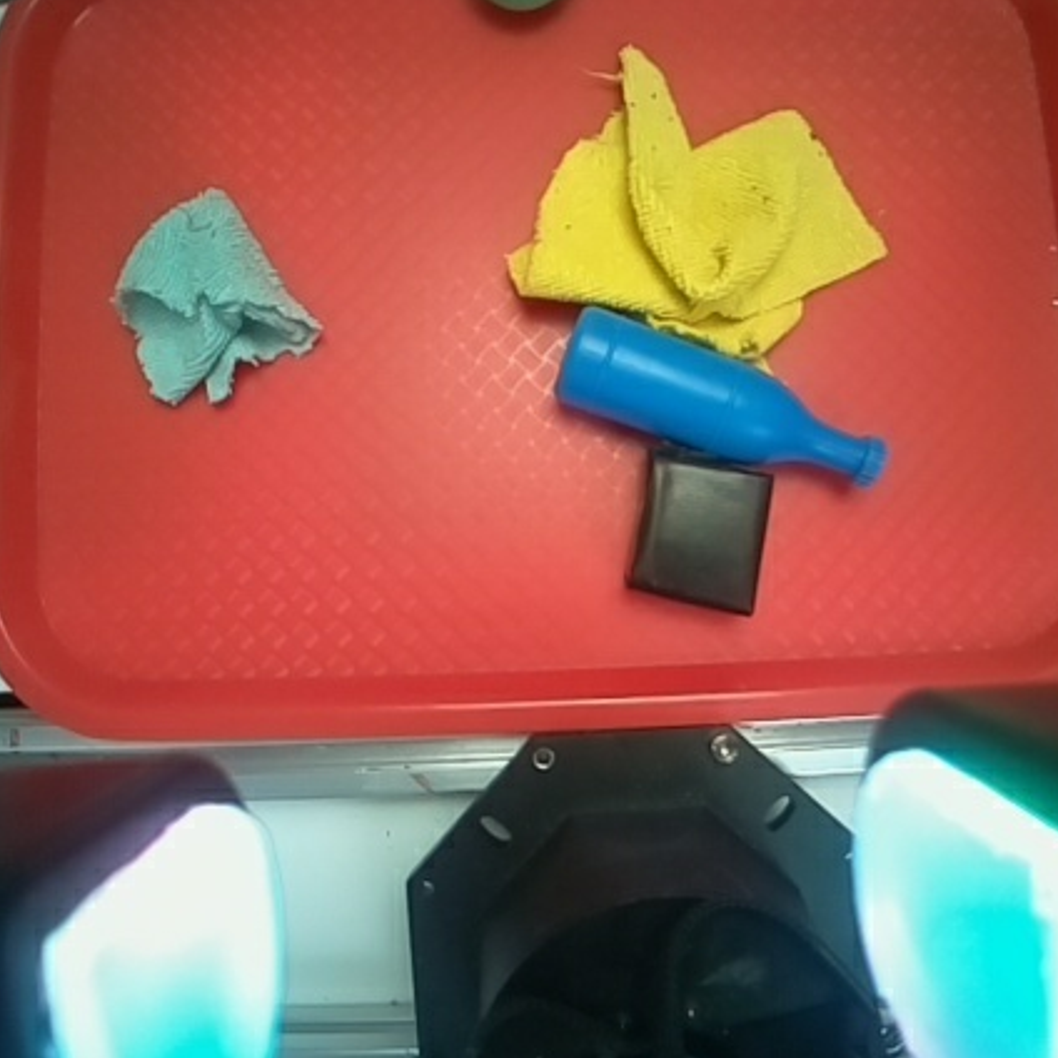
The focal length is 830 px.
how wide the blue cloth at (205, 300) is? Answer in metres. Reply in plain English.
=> From the image, the width of the blue cloth at (205, 300) is estimated at 0.056m.
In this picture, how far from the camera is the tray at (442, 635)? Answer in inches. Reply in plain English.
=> The z-distance from the camera to the tray at (442, 635) is 10.9in.
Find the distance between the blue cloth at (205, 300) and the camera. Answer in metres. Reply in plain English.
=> The distance from the camera to the blue cloth at (205, 300) is 0.261m.
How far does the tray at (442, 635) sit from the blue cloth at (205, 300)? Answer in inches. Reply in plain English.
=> From the blue cloth at (205, 300) to the tray at (442, 635) it is 5.2in.
